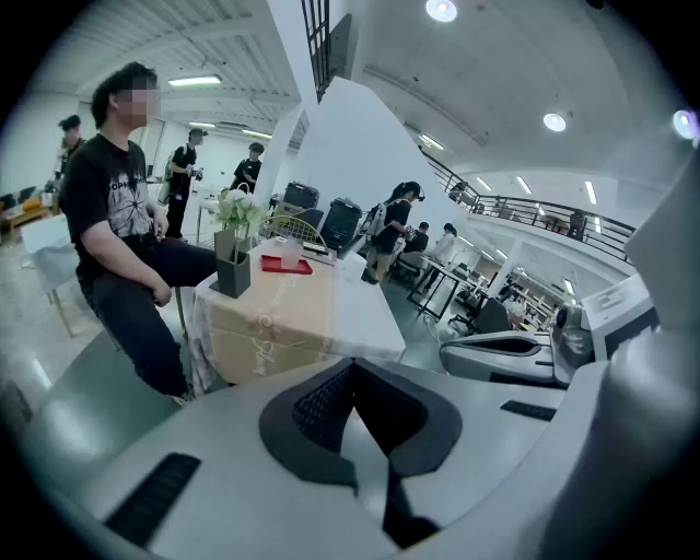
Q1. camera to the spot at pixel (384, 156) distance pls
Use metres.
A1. Depth: 2.934m.

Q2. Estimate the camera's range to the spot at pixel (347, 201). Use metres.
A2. Maybe 2.791m.

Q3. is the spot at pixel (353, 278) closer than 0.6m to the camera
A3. nope

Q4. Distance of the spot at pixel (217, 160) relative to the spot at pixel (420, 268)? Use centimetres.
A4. I get 615.3cm.

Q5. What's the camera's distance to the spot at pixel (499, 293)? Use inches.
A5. Roughly 140.1in.

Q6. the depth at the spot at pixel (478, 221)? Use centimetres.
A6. 441.5cm, roughly.

